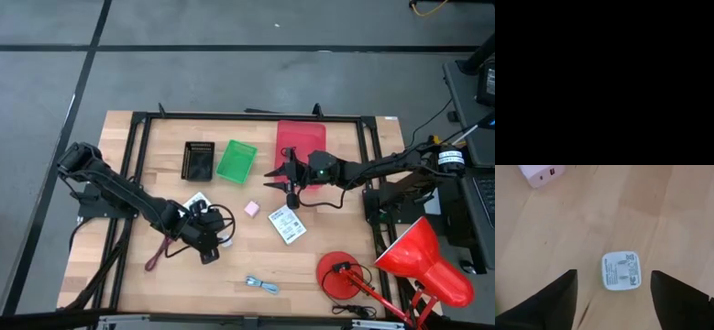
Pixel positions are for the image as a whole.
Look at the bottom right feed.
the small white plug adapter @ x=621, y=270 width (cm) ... 3
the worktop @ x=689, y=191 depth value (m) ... 0.23
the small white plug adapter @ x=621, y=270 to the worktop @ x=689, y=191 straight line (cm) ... 13
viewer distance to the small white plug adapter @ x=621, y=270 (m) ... 0.17
